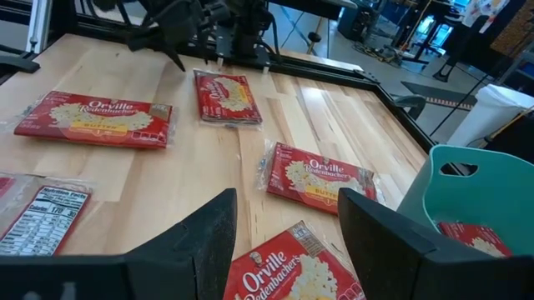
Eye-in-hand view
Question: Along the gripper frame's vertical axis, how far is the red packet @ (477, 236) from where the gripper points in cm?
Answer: Down 16.0 cm.

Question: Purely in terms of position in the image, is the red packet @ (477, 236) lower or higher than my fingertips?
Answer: Lower.

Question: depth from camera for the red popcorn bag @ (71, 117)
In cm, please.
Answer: 33.5 cm.

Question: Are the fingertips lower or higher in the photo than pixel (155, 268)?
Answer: Higher.

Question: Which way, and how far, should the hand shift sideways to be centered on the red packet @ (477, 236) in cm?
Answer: Right 25.3 cm.

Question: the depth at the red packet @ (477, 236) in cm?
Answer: 33.2 cm.

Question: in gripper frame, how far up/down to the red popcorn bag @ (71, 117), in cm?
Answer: Down 2.2 cm.

